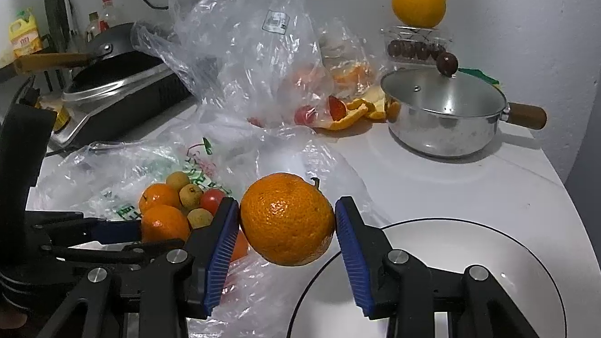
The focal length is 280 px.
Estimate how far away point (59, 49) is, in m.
0.854
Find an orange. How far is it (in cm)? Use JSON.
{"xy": [286, 218], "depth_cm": 10.4}
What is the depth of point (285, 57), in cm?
35.2
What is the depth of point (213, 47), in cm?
35.7
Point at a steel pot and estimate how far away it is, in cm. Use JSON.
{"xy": [442, 117], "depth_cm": 25.8}
